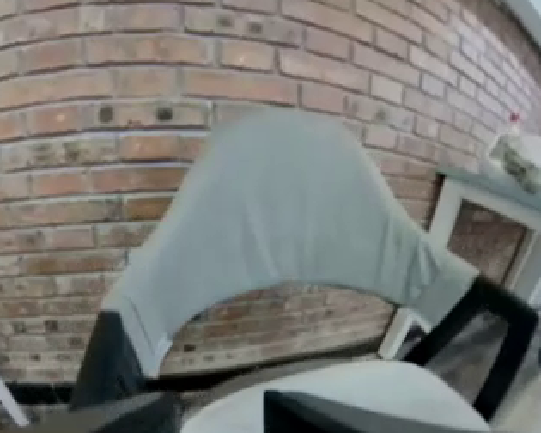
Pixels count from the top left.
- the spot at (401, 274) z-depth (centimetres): 42.0
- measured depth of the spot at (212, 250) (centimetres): 33.0
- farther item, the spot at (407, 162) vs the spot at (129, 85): spot at (407, 162)
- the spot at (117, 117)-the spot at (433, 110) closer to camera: spot at (117, 117)
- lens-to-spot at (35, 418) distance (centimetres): 46.9
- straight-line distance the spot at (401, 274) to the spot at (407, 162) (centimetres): 44.1
